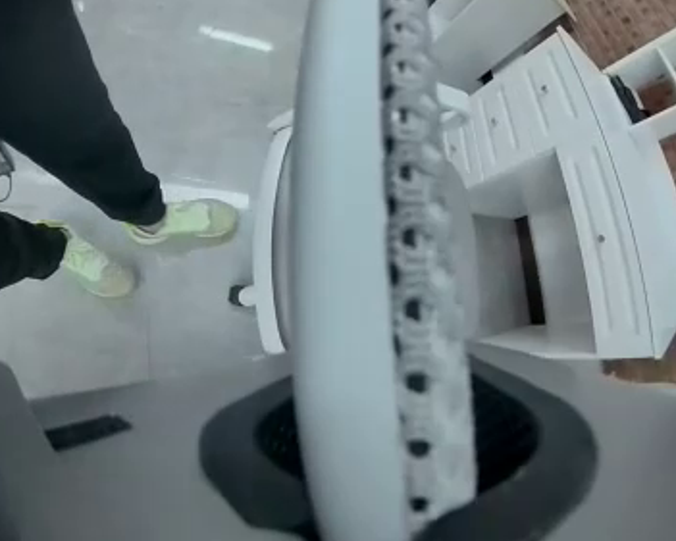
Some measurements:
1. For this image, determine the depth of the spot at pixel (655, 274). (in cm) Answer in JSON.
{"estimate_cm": 48.2}
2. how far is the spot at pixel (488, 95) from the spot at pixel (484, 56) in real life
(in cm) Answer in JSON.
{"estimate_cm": 77.3}
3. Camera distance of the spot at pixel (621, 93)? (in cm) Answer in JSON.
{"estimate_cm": 61.7}
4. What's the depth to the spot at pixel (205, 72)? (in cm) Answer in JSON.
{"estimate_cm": 84.8}
